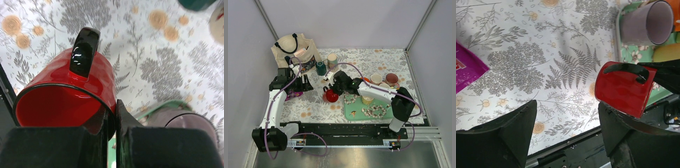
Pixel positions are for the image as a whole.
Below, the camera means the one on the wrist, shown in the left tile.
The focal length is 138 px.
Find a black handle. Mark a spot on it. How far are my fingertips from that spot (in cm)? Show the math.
Where the fingertips would meet: pixel (111, 103), depth: about 14.9 cm
Black handle: pixel (84, 52), depth: about 8.8 cm
Forward = object depth - fingertip depth = 8.8 - 14.9 = -6.1 cm
Right of the fingertips: about -1.7 cm
Down from the fingertips: about -4.1 cm
Total distance = sqrt(forward^2 + right^2 + down^2) = sqrt((-6.1)^2 + (-1.7)^2 + (-4.1)^2) = 7.5 cm
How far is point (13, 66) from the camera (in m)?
0.281
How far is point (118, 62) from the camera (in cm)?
28.5
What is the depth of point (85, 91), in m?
0.098
